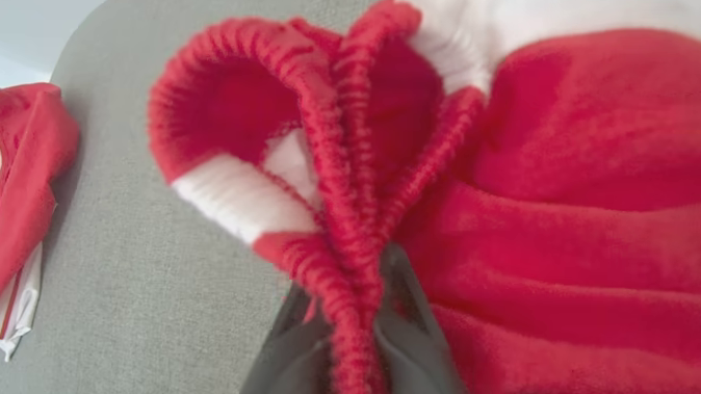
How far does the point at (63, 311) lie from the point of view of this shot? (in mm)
The point at (63, 311) sits about 379 millimeters away.
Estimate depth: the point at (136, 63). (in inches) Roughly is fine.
It's about 17 inches away.
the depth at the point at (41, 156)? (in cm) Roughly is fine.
It's roughly 42 centimeters from the lens.
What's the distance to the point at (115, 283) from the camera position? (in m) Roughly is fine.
About 0.33 meters.
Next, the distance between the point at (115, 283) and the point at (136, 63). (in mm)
It's about 189 millimeters.
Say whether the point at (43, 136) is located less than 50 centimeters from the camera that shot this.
yes
